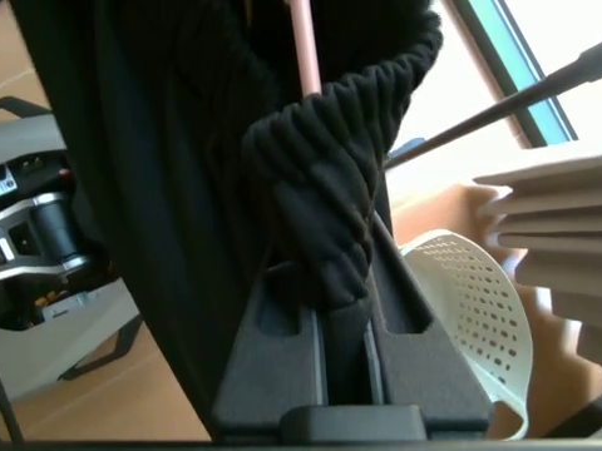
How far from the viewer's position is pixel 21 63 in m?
1.063

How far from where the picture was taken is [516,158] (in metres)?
1.140

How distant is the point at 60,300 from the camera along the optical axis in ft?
2.907

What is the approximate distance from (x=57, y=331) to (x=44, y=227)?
0.727 feet

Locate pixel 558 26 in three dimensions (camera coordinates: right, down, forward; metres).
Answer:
(0.751, -0.580, 1.175)

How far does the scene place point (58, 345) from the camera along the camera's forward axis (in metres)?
0.800

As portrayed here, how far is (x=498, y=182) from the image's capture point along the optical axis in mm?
1135

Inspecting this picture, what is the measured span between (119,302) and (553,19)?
1387 mm

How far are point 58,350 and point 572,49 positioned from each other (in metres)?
1.531

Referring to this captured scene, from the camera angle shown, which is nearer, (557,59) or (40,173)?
(40,173)

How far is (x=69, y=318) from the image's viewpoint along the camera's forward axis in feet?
2.618

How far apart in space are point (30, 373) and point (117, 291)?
9.57 inches

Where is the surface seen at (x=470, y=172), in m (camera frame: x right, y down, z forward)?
(0.498, -0.157, 1.191)

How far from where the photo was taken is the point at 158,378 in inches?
41.90

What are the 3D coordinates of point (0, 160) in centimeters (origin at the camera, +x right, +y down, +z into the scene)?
(-62.2, -13.4, 81.5)

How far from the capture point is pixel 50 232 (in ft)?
2.780

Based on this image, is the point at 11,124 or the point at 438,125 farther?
the point at 438,125

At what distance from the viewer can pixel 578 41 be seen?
1155mm

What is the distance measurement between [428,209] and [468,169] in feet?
0.578

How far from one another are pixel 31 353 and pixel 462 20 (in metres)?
1.387
